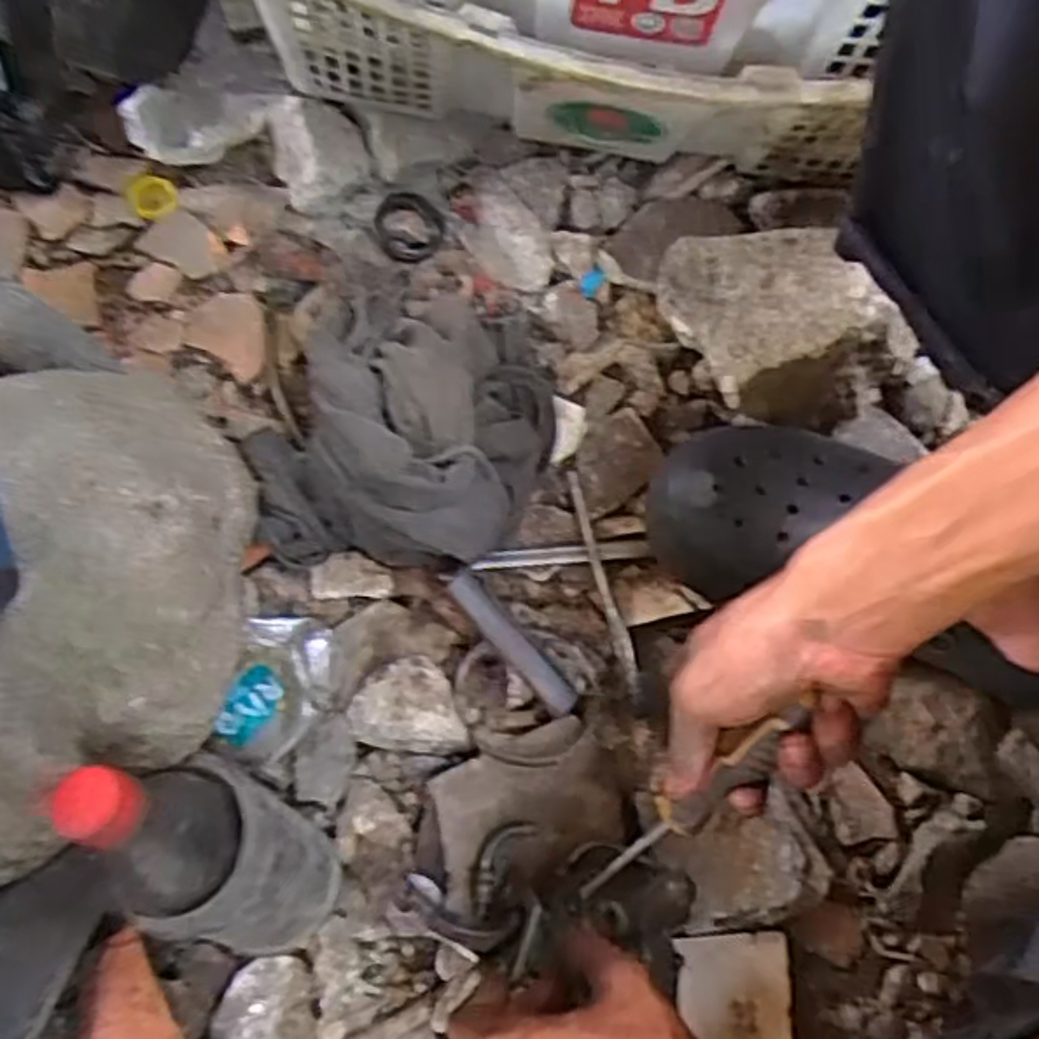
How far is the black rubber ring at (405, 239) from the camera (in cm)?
70.6
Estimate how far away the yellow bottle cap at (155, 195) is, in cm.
71.7
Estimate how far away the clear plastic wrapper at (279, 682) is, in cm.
58.3
